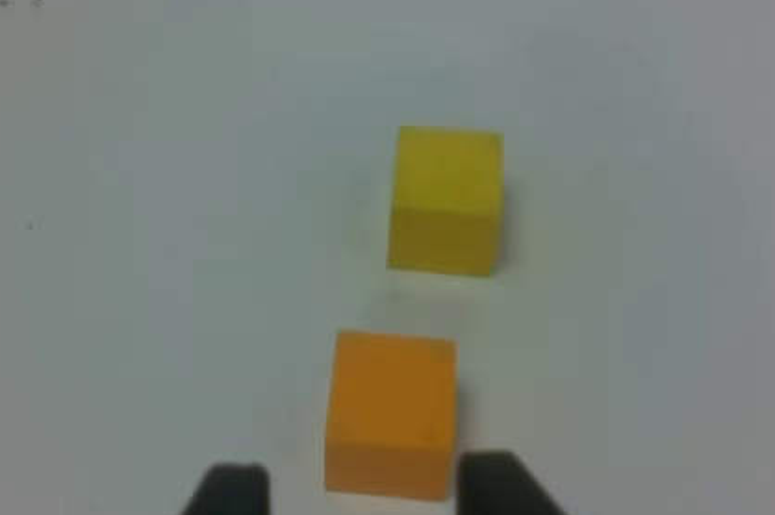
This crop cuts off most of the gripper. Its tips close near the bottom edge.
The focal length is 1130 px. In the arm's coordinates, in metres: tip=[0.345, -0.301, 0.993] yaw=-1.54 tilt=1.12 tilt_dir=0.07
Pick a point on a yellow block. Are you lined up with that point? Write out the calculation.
Yellow block: pixel (445, 199)
Where the gripper would land if lowered vertically: below the image
Offset right in the image ≈ 0.040 m
Offset up in the image ≈ 0.224 m
Image right, in the arm's axes = (cos(yaw), sin(yaw)) = (cos(-1.54), sin(-1.54)) = (0.031, -1.000)
Image up, in the arm's axes = (-sin(yaw), cos(yaw)) = (1.000, 0.031)
Move = offset right × image right + offset up × image up = 0.040 × (0.031, -1.000) + 0.224 × (1.000, 0.031) = (0.225, -0.033) m
Target = tip + move = (0.345, -0.301) + (0.225, -0.033) = (0.570, -0.334) m
Distance to move = √(0.225² + (-0.033)²) = 0.227 m
Lined up (within 0.02 m)? 0.227 ≥ 0.02, so no
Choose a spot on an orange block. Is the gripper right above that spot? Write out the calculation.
Orange block: pixel (390, 414)
Where the gripper would land if lowered vertically: below the image
Offset right in the image ≈ 0.014 m
Offset up in the image ≈ 0.138 m
Image right, in the arm's axes = (cos(yaw), sin(yaw)) = (cos(-1.54), sin(-1.54)) = (0.031, -1.000)
Image up, in the arm's axes = (-sin(yaw), cos(yaw)) = (1.000, 0.031)
Move = offset right × image right + offset up × image up = 0.014 × (0.031, -1.000) + 0.138 × (1.000, 0.031) = (0.138, -0.010) m
Target = tip + move = (0.345, -0.301) + (0.138, -0.010) = (0.483, -0.311) m
Distance to move = √(0.138² + (-0.010)²) = 0.138 m
Lined up (within 0.02 m)? 0.138 ≥ 0.02, so no
